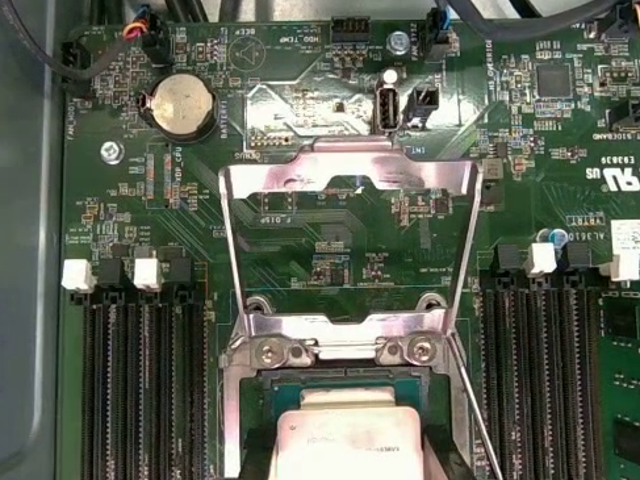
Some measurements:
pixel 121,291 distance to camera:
0.156 m
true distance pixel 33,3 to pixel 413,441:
0.172 m
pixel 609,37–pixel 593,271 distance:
0.081 m
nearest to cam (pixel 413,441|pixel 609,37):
pixel 413,441
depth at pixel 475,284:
0.165 m
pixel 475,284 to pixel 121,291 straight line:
0.109 m
